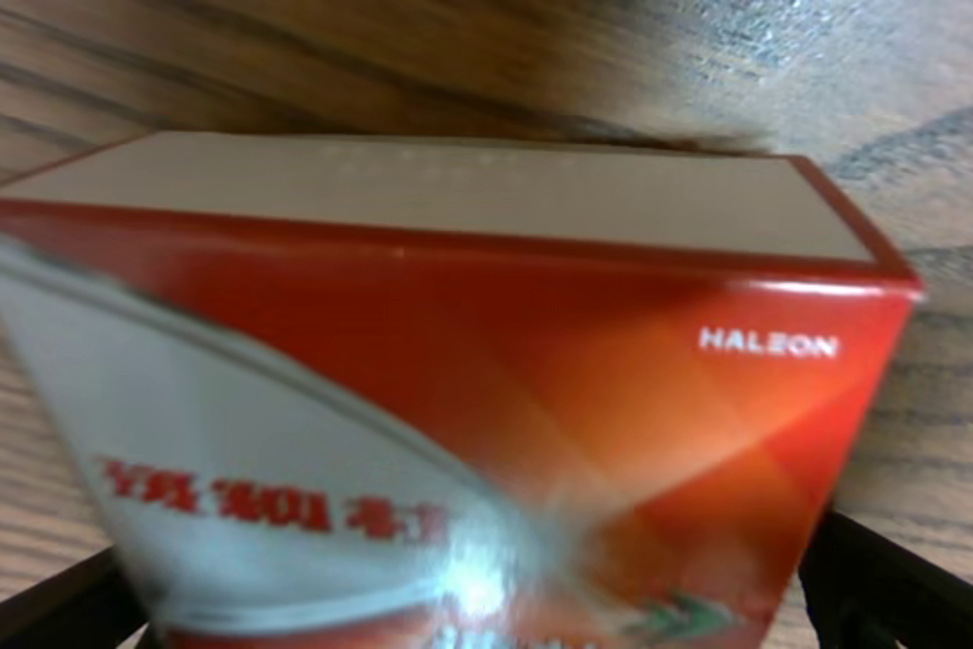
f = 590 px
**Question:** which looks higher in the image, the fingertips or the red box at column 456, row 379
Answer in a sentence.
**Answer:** The red box at column 456, row 379 is higher in the image.

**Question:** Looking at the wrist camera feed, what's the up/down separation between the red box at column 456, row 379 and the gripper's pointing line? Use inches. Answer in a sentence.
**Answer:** It's 1.8 in up.

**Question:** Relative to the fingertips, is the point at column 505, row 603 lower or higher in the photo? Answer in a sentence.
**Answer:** The point at column 505, row 603 is lower in the photo.

